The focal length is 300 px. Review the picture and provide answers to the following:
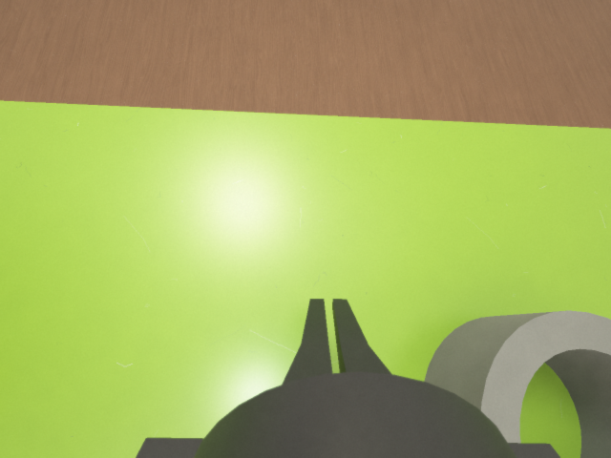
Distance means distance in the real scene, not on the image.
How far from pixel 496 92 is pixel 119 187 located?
1606 mm

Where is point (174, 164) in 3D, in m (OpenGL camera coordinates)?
(-0.084, 0.041, -0.191)

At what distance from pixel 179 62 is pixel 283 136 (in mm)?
1241

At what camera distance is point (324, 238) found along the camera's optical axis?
0.609 feet

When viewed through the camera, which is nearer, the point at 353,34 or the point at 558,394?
the point at 558,394

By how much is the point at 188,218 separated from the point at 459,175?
18.7cm

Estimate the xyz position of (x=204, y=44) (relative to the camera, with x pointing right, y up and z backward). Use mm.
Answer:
(-416, 762, -1224)

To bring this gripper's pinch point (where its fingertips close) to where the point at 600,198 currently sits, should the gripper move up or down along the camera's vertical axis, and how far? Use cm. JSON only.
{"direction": "up", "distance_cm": 5.7}

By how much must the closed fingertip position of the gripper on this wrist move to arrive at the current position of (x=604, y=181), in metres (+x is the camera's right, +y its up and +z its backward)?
(0.217, 0.071, -0.085)

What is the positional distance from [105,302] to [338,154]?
16.7 centimetres

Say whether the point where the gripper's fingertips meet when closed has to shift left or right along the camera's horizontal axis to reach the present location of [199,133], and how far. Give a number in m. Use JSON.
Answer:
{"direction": "left", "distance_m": 0.083}

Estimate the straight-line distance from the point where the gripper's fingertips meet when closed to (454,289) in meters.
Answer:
0.093

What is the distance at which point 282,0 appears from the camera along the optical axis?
136.1cm

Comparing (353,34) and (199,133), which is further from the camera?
(353,34)

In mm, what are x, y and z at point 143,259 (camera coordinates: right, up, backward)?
(-92, -17, -169)

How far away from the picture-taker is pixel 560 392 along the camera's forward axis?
0.560ft

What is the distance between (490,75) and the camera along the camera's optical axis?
1.352m

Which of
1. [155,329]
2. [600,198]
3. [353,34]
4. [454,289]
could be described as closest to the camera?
[155,329]

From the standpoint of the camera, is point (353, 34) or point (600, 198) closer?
point (600, 198)

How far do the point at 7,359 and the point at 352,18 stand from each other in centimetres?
165.0

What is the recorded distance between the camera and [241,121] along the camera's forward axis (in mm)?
207

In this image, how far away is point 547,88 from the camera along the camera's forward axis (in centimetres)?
136.7

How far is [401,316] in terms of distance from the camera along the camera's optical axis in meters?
0.175

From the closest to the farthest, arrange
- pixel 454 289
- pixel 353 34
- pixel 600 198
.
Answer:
pixel 454 289, pixel 600 198, pixel 353 34

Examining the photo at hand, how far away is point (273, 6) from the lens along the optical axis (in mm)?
1343

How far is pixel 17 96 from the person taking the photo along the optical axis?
1.050 meters

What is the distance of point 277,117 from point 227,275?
0.381 ft
